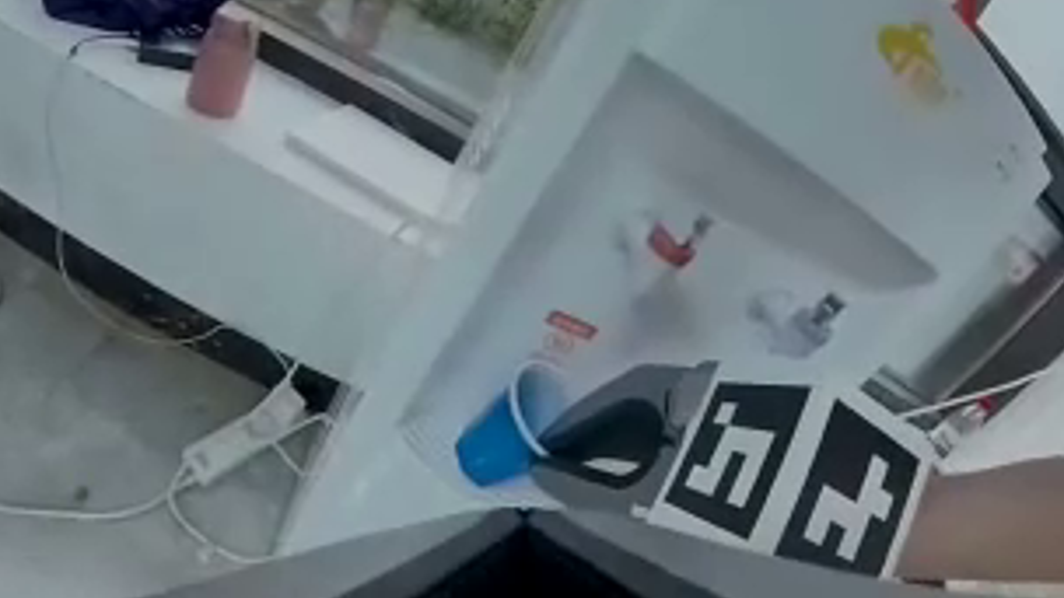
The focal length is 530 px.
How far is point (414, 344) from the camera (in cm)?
30.9
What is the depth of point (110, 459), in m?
0.585
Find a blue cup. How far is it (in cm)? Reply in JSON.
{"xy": [498, 445], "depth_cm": 32.4}
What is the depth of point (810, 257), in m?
0.294
